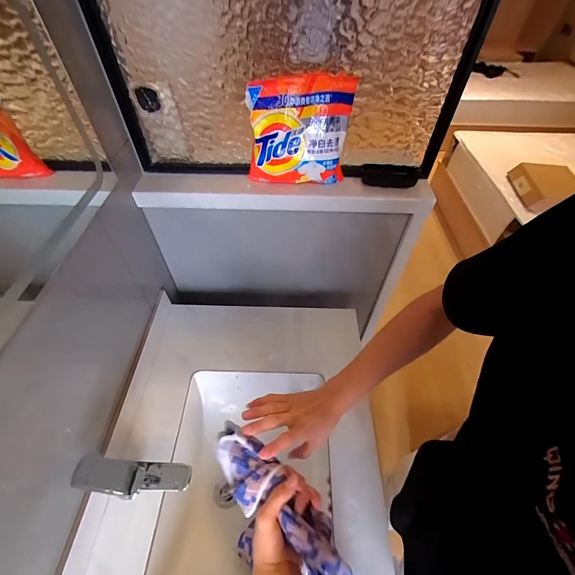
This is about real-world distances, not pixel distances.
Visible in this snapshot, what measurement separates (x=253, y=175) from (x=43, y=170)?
0.414 meters

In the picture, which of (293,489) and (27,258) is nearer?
(293,489)

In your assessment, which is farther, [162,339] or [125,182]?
[162,339]

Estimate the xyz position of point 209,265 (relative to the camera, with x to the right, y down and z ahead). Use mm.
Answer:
(-203, -57, 770)

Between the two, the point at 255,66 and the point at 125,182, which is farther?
the point at 125,182

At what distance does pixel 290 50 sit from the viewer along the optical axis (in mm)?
467

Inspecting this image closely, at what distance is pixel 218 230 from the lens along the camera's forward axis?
67.3cm

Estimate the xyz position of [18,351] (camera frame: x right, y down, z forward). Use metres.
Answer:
(-0.516, 0.123, 0.569)

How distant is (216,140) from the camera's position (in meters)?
0.583

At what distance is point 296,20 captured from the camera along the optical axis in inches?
17.04

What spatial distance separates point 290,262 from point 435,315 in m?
0.394

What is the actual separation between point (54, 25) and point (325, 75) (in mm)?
400

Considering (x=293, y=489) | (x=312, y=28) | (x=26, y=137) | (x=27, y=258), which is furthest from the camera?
(x=27, y=258)

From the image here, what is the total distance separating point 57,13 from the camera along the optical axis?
16.46 inches

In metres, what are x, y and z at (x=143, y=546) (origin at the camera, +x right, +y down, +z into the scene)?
(-0.242, 0.435, 0.498)

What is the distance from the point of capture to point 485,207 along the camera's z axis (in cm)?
160.1

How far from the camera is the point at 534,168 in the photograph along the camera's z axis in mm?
1520

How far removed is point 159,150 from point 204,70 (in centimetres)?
18.2

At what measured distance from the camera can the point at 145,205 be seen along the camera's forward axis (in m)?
0.605

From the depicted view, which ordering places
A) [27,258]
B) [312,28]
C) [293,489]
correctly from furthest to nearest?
[27,258] → [312,28] → [293,489]

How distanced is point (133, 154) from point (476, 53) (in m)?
0.610

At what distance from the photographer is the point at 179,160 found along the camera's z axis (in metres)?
0.614

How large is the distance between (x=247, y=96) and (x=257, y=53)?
0.061 m
